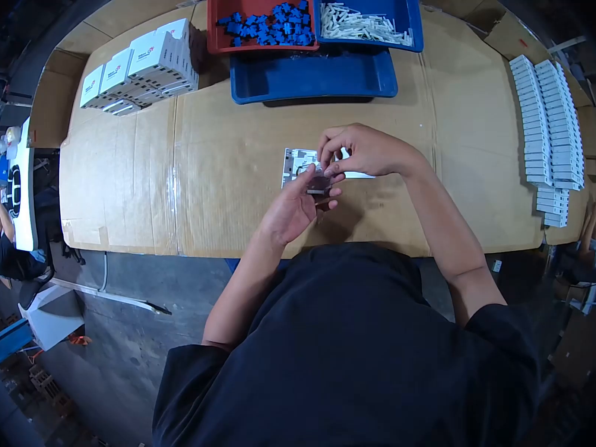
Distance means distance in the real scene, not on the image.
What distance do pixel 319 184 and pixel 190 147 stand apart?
1.030 feet

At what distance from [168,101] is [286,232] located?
0.449 m

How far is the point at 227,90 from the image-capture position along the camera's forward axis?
449mm

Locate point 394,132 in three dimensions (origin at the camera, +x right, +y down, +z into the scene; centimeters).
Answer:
(21.8, -20.3, 45.5)

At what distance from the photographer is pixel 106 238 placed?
50.3 centimetres

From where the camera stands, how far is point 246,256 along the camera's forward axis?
395 mm

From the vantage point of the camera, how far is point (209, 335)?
0.378 metres

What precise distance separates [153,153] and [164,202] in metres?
0.132

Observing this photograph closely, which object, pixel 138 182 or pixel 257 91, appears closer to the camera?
pixel 257 91

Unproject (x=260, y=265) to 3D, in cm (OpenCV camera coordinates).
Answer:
(-6.5, 7.3, 38.9)

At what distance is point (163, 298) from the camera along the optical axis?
1297 mm

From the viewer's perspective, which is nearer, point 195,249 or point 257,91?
point 257,91

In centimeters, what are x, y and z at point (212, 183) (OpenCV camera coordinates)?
(-18.9, -9.1, 48.2)

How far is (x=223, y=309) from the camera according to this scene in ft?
1.263

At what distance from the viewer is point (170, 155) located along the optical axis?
47.4 cm

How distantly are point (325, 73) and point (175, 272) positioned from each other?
1.348m

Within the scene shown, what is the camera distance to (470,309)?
0.246 meters

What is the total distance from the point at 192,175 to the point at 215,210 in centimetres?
9.9

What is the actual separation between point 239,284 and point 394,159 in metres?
0.326

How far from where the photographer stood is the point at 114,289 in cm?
130.1
